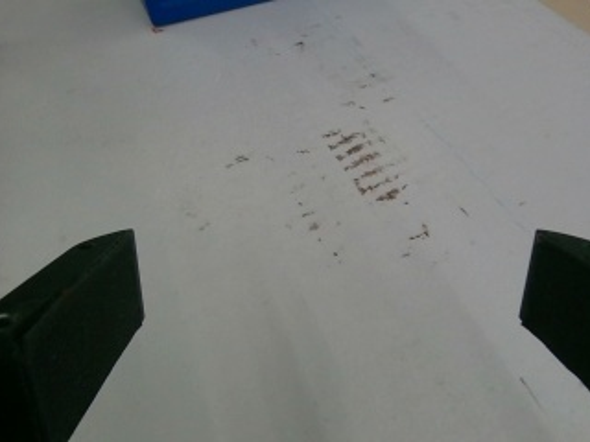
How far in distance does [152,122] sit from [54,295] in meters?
0.264

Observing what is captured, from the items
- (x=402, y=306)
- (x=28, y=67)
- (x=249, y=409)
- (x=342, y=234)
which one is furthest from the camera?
(x=28, y=67)

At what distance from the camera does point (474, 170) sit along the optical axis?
0.272 m

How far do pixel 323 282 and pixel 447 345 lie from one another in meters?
0.072

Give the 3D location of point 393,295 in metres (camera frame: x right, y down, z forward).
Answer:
(0.055, 0.041, 0.222)

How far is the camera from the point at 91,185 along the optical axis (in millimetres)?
270

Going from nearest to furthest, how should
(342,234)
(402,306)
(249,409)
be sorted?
(249,409) < (402,306) < (342,234)

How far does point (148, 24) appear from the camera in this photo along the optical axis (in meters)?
0.379

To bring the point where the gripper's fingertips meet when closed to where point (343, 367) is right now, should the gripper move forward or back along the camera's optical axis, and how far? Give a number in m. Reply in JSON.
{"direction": "forward", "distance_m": 0.088}

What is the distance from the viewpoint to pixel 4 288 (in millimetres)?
228

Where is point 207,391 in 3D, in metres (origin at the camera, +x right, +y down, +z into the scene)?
(-0.043, 0.083, 0.195)

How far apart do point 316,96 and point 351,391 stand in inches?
8.62

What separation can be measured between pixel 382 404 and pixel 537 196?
17.0 centimetres

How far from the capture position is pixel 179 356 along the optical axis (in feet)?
0.673

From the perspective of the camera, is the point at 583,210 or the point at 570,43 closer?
the point at 583,210

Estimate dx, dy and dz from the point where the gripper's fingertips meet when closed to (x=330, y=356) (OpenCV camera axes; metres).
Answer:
(0.010, 0.063, 0.092)

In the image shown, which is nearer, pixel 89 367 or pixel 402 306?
pixel 89 367

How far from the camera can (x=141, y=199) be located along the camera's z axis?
10.31 inches

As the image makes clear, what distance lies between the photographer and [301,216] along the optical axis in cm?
25.3

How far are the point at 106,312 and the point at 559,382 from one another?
0.213m

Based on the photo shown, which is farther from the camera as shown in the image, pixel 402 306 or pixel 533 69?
pixel 533 69

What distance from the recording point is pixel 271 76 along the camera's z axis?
13.05 inches

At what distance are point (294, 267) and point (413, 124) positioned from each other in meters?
0.148

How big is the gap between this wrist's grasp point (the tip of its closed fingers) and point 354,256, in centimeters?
12.7

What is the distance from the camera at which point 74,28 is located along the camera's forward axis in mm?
378

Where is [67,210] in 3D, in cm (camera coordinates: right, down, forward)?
(-14.7, -0.7, 25.8)

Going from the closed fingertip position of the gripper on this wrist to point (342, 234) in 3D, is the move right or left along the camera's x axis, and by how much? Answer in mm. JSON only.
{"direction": "right", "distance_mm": 20}
